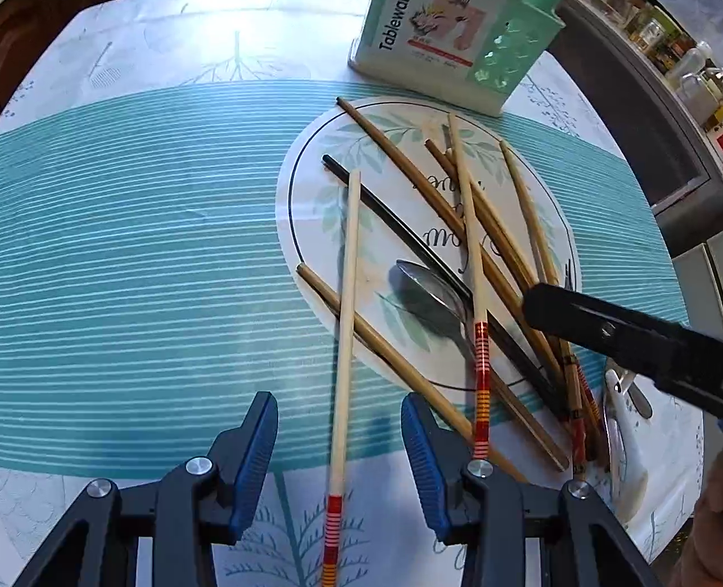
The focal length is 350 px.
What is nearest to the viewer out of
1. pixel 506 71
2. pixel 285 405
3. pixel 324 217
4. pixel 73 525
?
pixel 73 525

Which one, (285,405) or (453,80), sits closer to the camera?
(285,405)

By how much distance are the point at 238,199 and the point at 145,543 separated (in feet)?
0.607

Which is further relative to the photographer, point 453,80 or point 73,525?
point 453,80

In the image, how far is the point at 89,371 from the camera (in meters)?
0.127

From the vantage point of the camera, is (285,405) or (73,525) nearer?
(73,525)

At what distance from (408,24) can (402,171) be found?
12.8 centimetres

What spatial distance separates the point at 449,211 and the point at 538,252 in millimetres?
74

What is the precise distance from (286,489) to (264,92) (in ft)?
0.812

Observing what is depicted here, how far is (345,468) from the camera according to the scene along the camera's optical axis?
14.5 centimetres

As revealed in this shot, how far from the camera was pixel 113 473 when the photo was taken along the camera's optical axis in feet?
0.376

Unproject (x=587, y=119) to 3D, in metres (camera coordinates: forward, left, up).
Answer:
(0.351, -0.307, 0.237)

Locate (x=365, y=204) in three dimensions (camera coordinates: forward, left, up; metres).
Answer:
(0.196, -0.003, 0.051)

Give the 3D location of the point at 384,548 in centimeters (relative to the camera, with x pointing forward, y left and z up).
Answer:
(13.6, -1.4, -12.3)

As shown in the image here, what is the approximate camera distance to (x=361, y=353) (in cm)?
16.5

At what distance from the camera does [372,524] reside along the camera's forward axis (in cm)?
13.9

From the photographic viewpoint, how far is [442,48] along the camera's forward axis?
0.223 meters

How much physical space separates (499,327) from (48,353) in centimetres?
24.4

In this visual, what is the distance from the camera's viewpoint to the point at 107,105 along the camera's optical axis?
0.178m

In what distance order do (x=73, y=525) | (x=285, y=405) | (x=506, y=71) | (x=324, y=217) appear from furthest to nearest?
(x=506, y=71), (x=324, y=217), (x=285, y=405), (x=73, y=525)

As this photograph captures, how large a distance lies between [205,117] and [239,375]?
16.8 cm

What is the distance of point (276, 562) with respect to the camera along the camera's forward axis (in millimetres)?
121

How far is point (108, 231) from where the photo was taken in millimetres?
152
